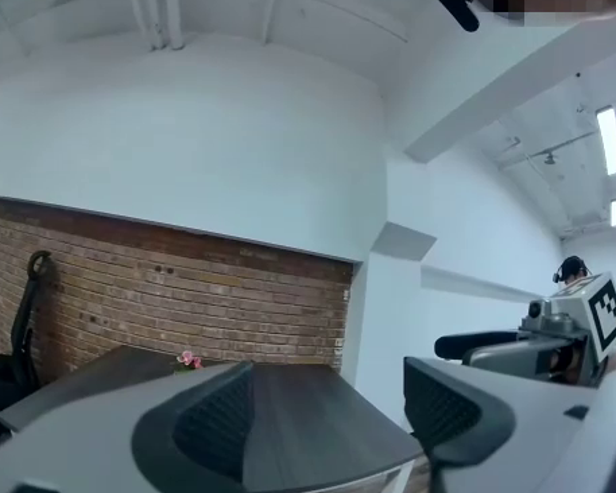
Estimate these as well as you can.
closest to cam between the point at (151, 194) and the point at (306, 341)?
The point at (151, 194)

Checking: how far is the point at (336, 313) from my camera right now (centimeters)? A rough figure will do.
122 cm

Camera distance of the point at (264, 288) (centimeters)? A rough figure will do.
113 cm

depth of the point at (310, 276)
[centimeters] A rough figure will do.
122 cm

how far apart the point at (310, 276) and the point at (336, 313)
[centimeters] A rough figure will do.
28 cm

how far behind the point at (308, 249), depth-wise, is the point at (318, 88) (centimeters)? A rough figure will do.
24 cm

